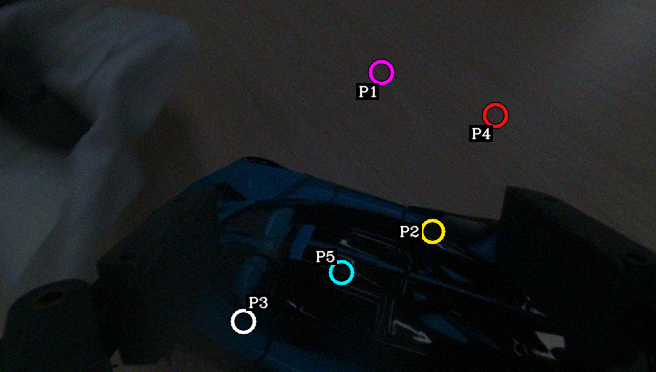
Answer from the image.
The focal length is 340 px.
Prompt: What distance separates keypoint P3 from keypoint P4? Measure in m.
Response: Around 0.161 metres, point to point.

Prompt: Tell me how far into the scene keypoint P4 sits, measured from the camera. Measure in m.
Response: Roughly 0.178 metres from the viewpoint.

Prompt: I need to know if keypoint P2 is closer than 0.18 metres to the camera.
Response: yes

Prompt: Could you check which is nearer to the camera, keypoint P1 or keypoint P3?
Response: It looks like keypoint P3 is nearer.

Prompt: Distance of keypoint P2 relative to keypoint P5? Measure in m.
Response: 0.032 metres or so.

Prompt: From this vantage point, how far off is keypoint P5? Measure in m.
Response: Approximately 0.087 metres.

